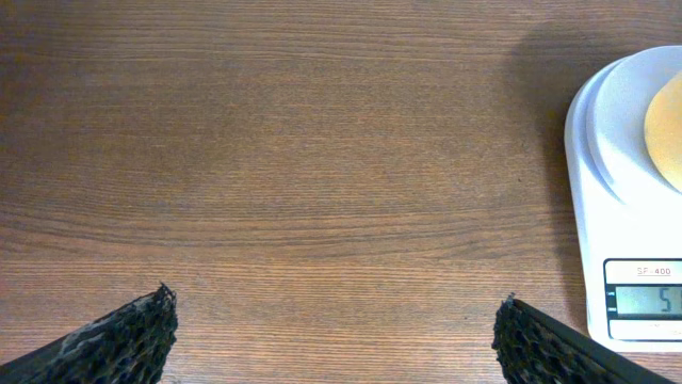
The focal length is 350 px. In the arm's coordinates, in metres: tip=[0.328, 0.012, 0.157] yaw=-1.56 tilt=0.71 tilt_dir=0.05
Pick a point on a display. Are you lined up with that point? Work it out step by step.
Display: pixel (643, 300)
Going straight down, the gripper lands at: (347, 295)
Gap right in the image ≈ 0.204 m
Gap up in the image ≈ -0.001 m
Image right, in the arm's axes = (cos(yaw), sin(yaw)) = (cos(-1.56), sin(-1.56)) = (0.011, -1.000)
Image up, in the arm's axes = (-sin(yaw), cos(yaw)) = (1.000, 0.011)
Move = gap right · image right + gap up · image up = 0.204 · (0.011, -1.000) + (-0.001) · (1.000, 0.011) = (0.001, -0.204) m
New position = tip + move = (0.328, 0.012) + (0.001, -0.204) = (0.329, -0.192) m
Length of the move = √(0.001² + (-0.204)²) = 0.204 m
Lined up (within 0.02 m)? 0.204 ≥ 0.02, so no
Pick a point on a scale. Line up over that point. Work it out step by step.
Scale: pixel (626, 201)
Going straight down, the gripper lands at: (347, 295)
Gap right in the image ≈ 0.197 m
Gap up in the image ≈ 0.066 m
Image right, in the arm's axes = (cos(yaw), sin(yaw)) = (cos(-1.56), sin(-1.56)) = (0.011, -1.000)
Image up, in the arm's axes = (-sin(yaw), cos(yaw)) = (1.000, 0.011)
Move = gap right · image right + gap up · image up = 0.197 · (0.011, -1.000) + 0.066 · (1.000, 0.011) = (0.068, -0.196) m
New position = tip + move = (0.328, 0.012) + (0.068, -0.196) = (0.396, -0.184) m
Length of the move = √(0.068² + (-0.196)²) = 0.207 m
Lined up before moving (within 0.02 m)? 0.207 ≥ 0.02, so no
